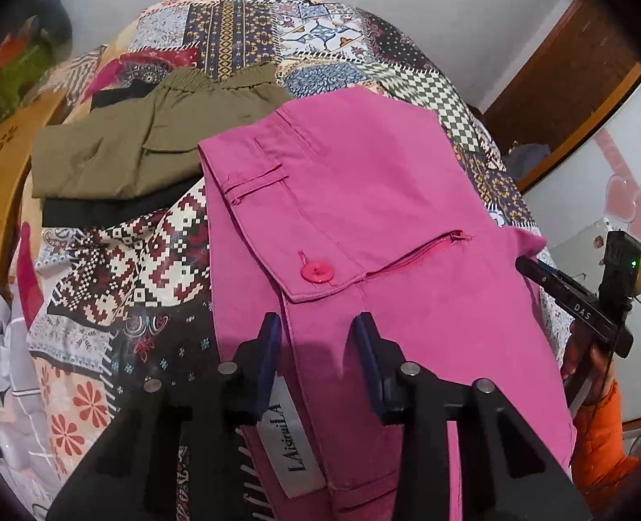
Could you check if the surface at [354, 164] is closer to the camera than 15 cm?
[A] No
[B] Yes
A
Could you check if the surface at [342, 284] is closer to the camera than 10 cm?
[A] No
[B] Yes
A
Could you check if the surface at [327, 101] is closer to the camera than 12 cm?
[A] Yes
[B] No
B
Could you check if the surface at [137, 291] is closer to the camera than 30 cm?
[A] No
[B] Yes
B
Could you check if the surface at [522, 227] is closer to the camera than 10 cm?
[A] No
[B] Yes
A
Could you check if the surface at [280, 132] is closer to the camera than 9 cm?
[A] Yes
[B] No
B
